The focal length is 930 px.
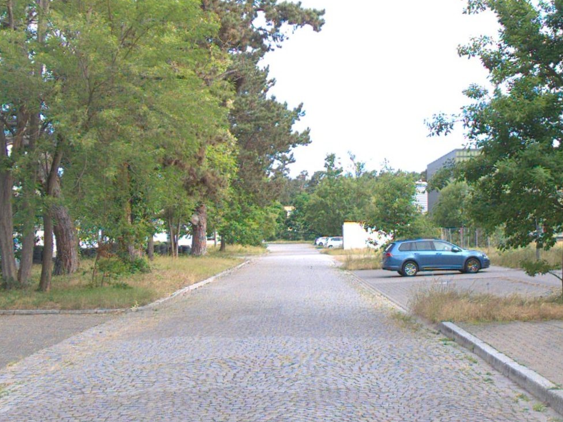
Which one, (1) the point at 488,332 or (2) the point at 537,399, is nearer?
(2) the point at 537,399

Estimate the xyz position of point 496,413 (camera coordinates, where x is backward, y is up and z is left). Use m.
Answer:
(-8.51, -1.77, -1.97)

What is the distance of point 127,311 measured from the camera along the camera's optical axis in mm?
21503

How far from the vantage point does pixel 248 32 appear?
33484 mm

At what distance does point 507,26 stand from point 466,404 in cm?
1154

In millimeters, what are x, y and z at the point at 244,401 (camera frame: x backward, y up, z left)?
(-8785, -1716, 351)

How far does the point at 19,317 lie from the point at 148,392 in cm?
1135

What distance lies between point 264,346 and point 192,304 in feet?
33.0

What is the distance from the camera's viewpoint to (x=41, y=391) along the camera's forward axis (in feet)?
32.9

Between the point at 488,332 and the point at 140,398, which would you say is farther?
the point at 488,332

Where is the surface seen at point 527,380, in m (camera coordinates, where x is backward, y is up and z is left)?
(-10.14, -1.76, -2.70)

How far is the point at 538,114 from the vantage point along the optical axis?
1691cm

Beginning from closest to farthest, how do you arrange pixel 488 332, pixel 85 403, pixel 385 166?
pixel 85 403, pixel 488 332, pixel 385 166

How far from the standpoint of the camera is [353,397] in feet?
29.8

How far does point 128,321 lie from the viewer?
1934 centimetres

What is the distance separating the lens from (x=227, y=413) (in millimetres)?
8255

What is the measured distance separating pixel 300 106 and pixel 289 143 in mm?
2850

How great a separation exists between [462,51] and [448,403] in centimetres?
1191

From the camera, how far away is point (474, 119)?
18.2m

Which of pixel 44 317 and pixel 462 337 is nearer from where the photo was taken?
pixel 462 337

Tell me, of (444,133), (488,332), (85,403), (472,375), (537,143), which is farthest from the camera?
(537,143)

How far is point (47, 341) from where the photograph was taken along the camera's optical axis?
15229 mm

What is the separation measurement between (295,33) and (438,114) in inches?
661
